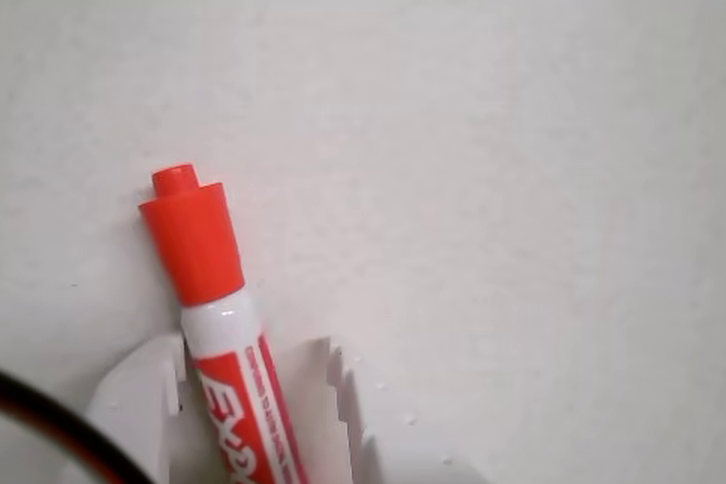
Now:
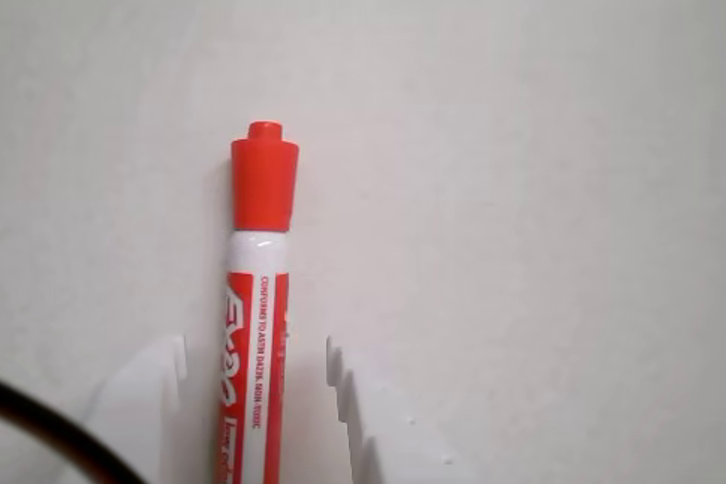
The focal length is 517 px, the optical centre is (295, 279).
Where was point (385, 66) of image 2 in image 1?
[358, 114]
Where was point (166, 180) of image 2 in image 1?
[69, 209]
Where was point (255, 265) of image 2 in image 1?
moved
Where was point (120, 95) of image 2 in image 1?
[19, 93]
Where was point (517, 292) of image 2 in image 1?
[464, 396]
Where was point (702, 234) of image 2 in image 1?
[675, 359]
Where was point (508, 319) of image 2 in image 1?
[449, 424]
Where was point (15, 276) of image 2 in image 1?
out of view
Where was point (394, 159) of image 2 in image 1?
[351, 226]
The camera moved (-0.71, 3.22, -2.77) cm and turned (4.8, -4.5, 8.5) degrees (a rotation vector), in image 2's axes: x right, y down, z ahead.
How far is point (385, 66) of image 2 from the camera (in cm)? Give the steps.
Same point in image 1: (358, 114)
Lens distortion: small
Without the rotation = (358, 114) rotated by (-4.8, 4.5, -8.5) degrees = (376, 149)
Parallax in y = 149 - 66 = 83 px
Pixels from centre = 149 - 279 = -130 px
Depth = (focal length * move down - pixels from centre * move ahead) / parallax = (517 * 3.22 - (-130) * (-2.77)) / 83 = (1664.74 - 360.1) / 83 = 1304.64 / 83 = 15.7 cm
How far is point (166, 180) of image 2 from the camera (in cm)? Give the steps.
Same point in image 1: (69, 209)
Lens distortion: small
Without the rotation = (69, 209) rotated by (-4.8, 4.5, -8.5) degrees = (112, 284)
Parallax in y = 284 - 180 = 104 px
Pixels from centre = 284 - 279 = 5 px
Depth = (focal length * move down - pixels from centre * move ahead) / parallax = (517 * 3.22 - 5 * (-2.77)) / 104 = (1664.74 - (-13.85)) / 104 = 1678.59 / 104 = 16.1 cm
